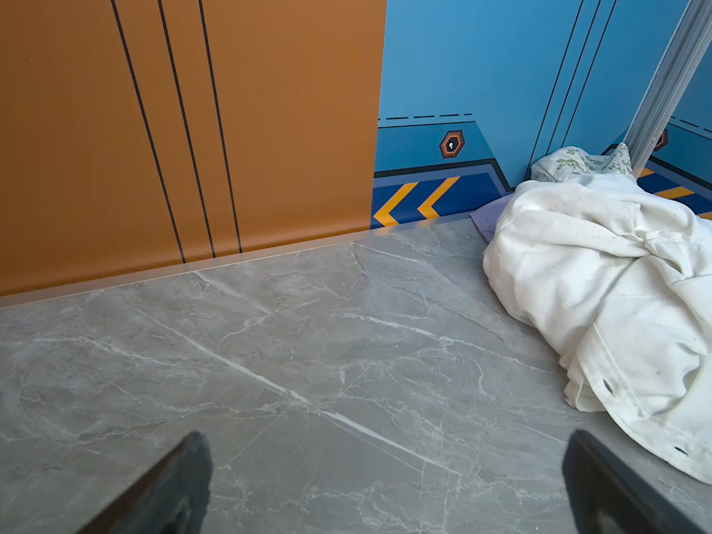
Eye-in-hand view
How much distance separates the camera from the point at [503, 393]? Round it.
around 15 inches
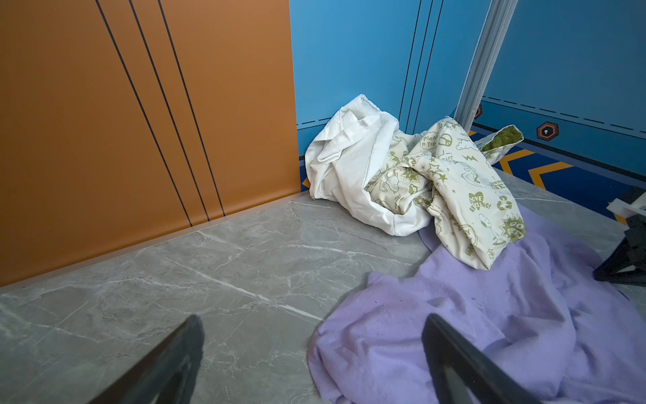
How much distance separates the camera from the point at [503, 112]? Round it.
around 26 inches
